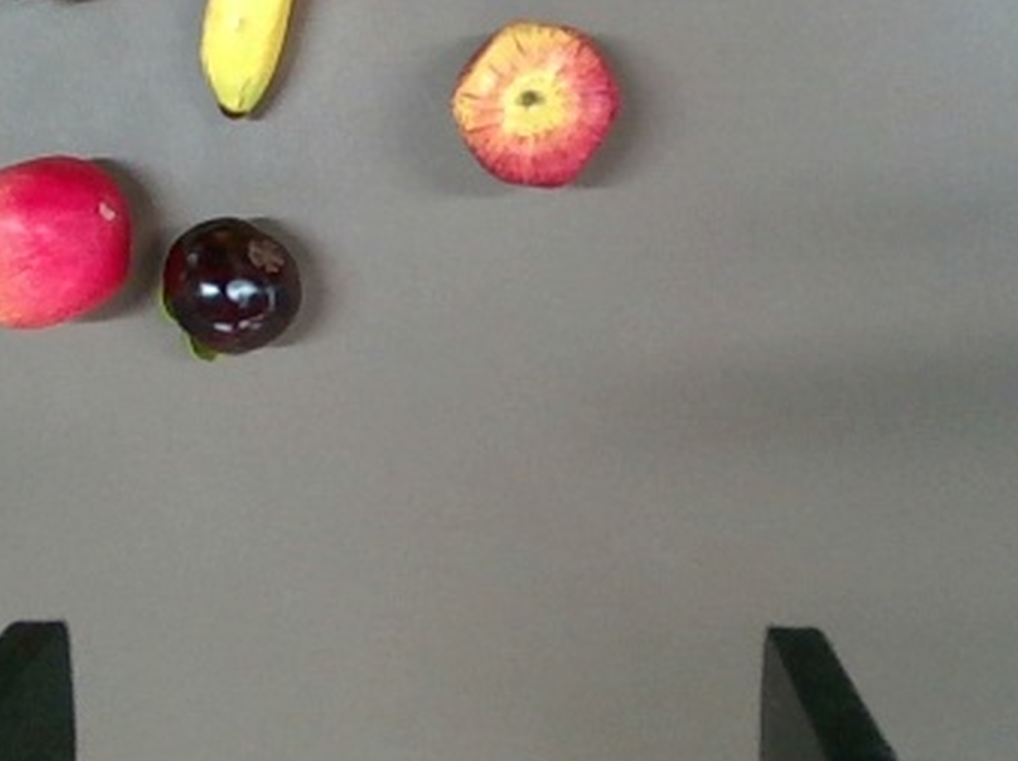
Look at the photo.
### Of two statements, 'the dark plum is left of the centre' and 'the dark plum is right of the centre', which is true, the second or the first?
the first

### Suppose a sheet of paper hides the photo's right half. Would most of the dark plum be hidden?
no

